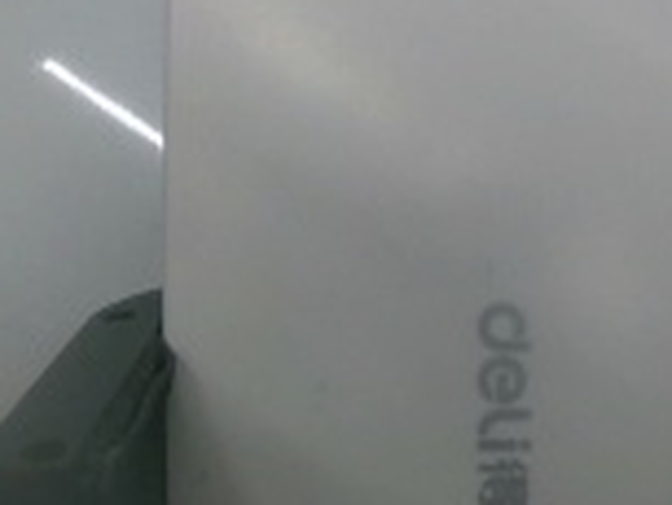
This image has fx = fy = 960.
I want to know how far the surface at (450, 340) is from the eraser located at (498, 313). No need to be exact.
5 millimetres
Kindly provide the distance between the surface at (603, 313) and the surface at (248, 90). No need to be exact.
37 millimetres
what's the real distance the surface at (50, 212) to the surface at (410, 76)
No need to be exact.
83 millimetres
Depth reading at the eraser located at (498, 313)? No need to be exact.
83 millimetres
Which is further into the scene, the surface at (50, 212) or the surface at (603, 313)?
The surface at (50, 212)
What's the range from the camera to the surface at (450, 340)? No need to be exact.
83 millimetres
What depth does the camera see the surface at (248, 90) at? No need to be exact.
87 millimetres
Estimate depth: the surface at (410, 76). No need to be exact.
85 millimetres
